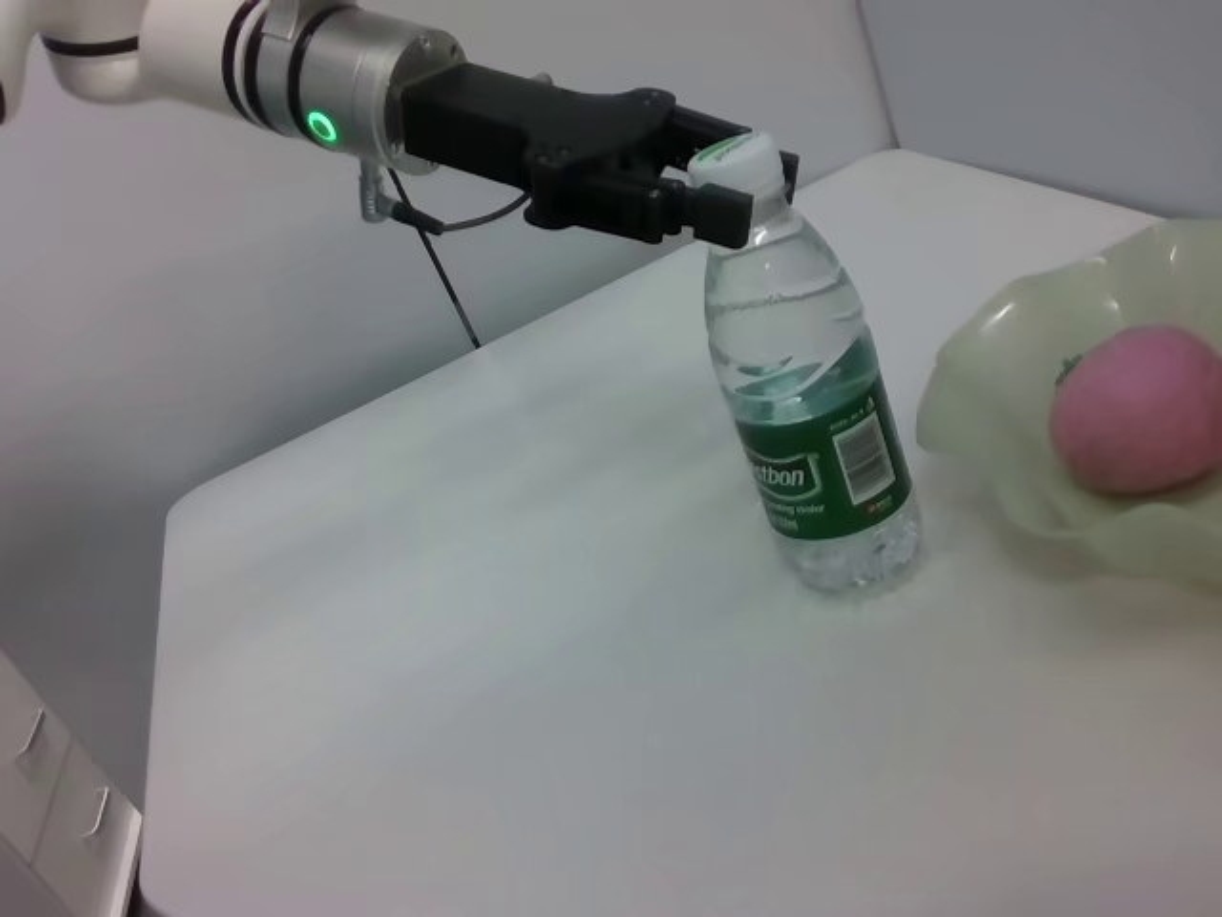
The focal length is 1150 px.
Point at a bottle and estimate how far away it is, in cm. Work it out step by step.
Location: (791, 344)
Opposite edges: (722, 388), (871, 339)
Apparent size = sqrt((871 - 722)**2 + (388 - 339)**2) = 157 px
Physical size ~ 5.7 cm
Depth = focal length * physical size / apparent size = 1150 * 5.7 / 157 = 41.8 cm
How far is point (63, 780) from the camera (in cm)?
162.3
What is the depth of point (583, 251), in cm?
88.8
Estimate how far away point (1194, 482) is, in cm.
43.6
